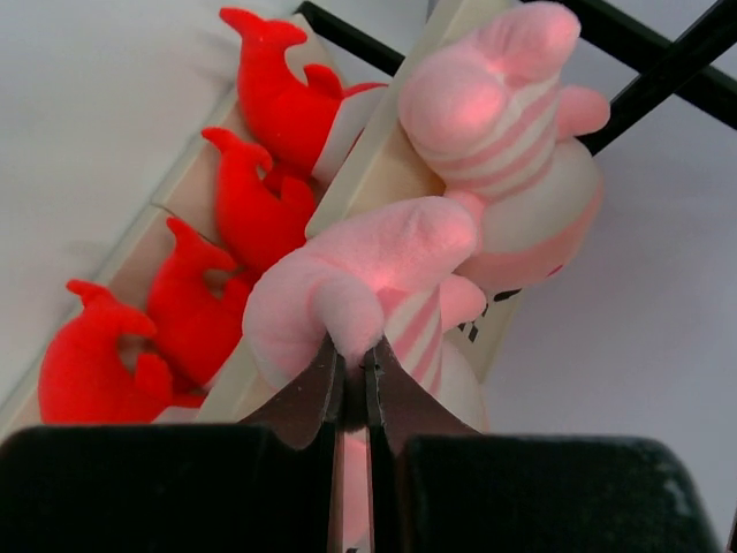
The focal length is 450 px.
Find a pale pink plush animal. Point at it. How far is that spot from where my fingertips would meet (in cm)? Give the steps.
Where the fingertips would meet: pixel (357, 341), depth ≈ 14.9 cm
Pale pink plush animal: pixel (487, 112), depth ≈ 20.8 cm
Ahead = object depth - fingertip depth = 20.8 - 14.9 = 5.9 cm
Right of the fingertips ≈ 5.9 cm
Down from the fingertips ≈ -9.8 cm
Distance = √(ahead² + right² + down²) = √(5.9² + 5.9² + (-9.8)²) = 12.9 cm
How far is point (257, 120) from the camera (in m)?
0.383
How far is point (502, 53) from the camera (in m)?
0.218
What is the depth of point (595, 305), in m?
0.496
